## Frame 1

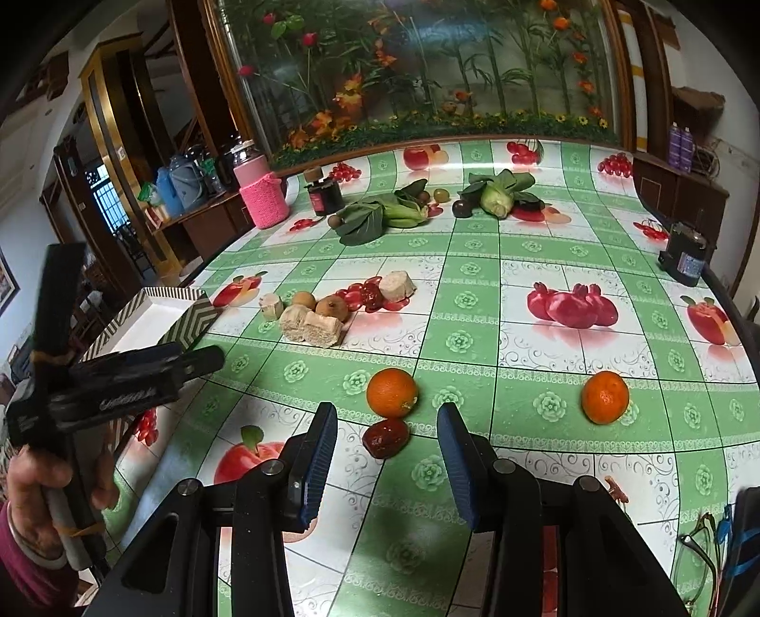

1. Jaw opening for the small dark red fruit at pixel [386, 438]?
2.8cm
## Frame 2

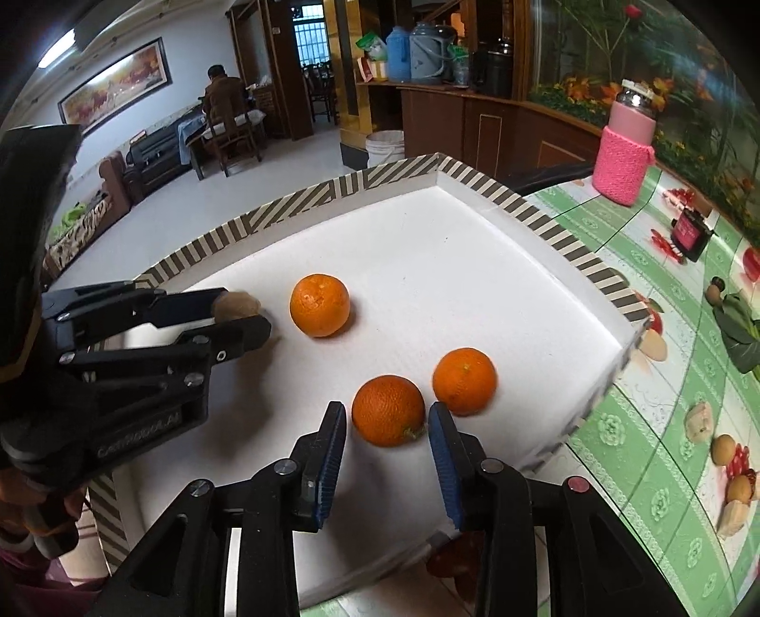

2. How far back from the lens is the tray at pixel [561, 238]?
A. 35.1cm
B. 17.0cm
B
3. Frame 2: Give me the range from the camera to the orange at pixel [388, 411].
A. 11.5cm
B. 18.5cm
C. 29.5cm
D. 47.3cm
A
